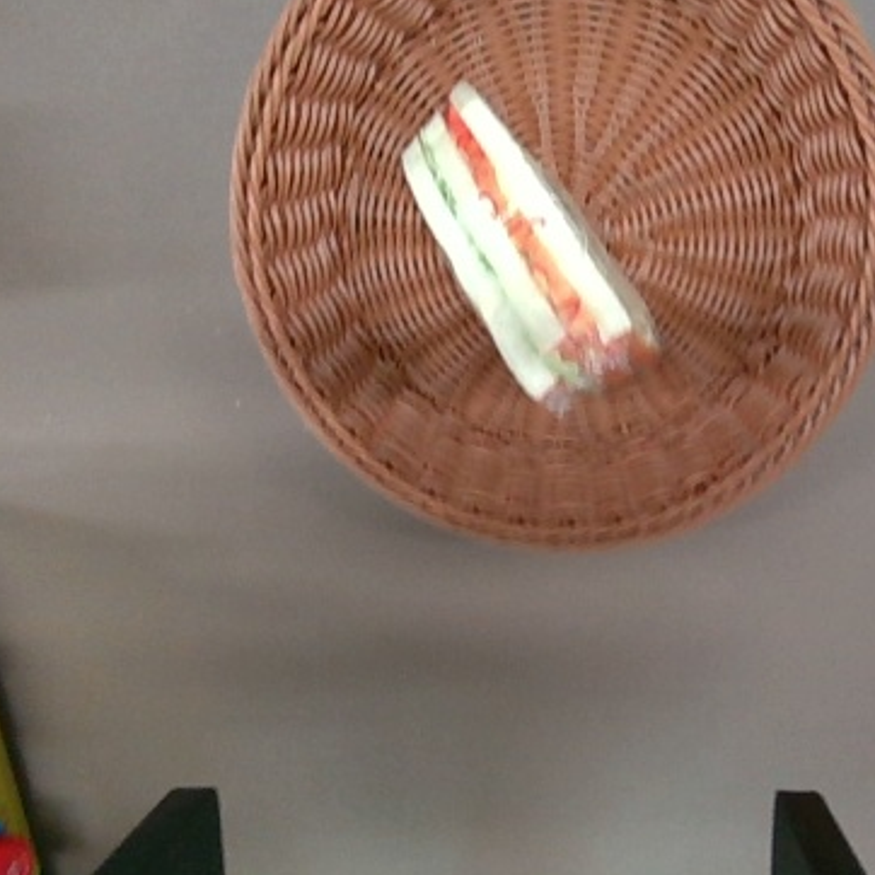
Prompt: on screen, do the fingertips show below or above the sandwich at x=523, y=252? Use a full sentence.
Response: In the frame, the fingertips are below the sandwich at x=523, y=252.

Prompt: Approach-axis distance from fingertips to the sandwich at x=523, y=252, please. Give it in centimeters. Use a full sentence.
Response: The fingertips would draw level with the sandwich at x=523, y=252 after a forward move of 22.8 cm.

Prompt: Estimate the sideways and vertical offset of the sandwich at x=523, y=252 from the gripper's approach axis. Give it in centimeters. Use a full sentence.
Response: To line the gripper up with the sandwich at x=523, y=252 in its own frame, it should move 0.7 cm left and 11.5 cm up.

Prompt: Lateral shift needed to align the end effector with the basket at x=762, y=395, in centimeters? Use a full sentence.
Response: The left/right gap between the gripper fingers and the basket at x=762, y=395 measures 10.6 cm right.

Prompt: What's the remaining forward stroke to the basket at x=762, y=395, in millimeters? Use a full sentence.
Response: Only counting the approach direction, the basket at x=762, y=395 is forward of the fingertip plane by 307 mm.

